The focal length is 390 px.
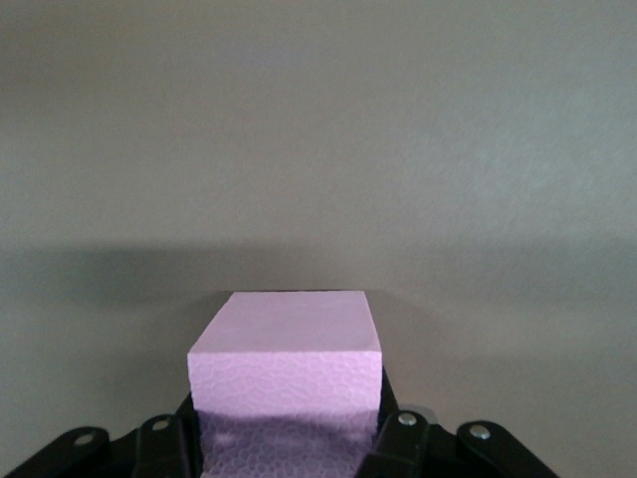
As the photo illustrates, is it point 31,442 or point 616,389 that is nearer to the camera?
point 616,389

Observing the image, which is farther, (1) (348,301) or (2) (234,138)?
(2) (234,138)

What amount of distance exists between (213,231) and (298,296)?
0.056 meters

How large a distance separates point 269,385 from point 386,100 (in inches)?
5.53

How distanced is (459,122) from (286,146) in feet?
0.278

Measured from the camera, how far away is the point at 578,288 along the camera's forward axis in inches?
7.26

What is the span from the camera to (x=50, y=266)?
202 mm

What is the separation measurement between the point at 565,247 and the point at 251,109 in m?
0.168

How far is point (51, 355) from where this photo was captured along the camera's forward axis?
20.4 centimetres

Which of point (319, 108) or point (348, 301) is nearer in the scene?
point (348, 301)

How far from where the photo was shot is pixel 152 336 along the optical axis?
0.199 meters

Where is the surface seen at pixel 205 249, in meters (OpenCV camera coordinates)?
(-0.059, 0.005, 0.196)

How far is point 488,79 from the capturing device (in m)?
0.183

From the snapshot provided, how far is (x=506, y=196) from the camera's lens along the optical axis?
185 mm

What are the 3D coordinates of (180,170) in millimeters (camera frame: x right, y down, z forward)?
(-71, -35, 195)

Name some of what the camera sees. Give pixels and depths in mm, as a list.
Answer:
- pink block (285,350): 119 mm

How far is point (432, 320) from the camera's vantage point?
0.190 m

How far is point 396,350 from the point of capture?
192 millimetres
